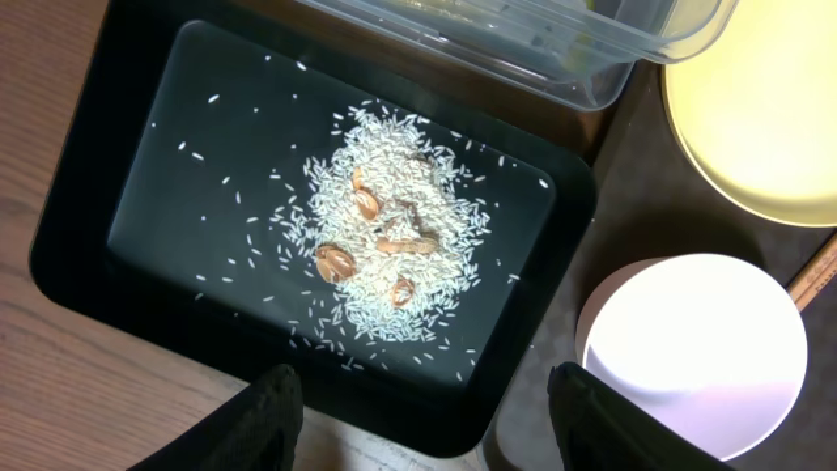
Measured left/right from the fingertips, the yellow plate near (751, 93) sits 19.9 cm right.
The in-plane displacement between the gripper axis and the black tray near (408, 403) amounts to 0.8 cm left and 14.7 cm down.
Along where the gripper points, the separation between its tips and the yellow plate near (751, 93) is 19.4 cm.
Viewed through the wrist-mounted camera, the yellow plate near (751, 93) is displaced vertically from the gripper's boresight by 3.8 cm up.
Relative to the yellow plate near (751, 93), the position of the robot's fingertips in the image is lower.
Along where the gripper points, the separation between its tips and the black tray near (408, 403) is 13.0 cm.
